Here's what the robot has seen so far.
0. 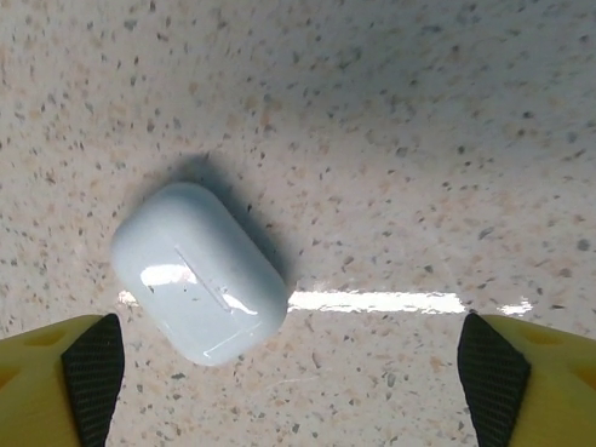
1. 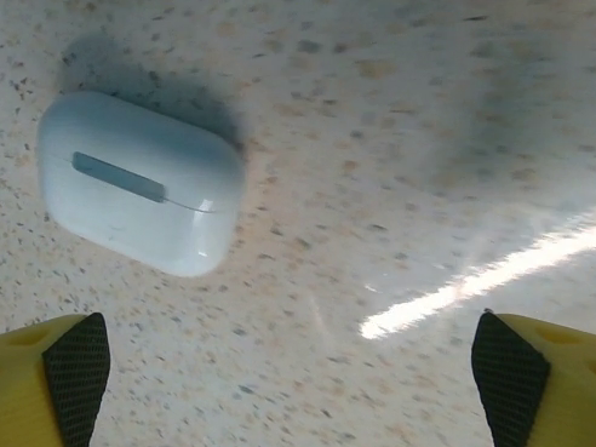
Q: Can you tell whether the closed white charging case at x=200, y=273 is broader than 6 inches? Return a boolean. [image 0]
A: false
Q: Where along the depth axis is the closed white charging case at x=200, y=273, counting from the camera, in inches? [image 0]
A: approx. 5.7 inches
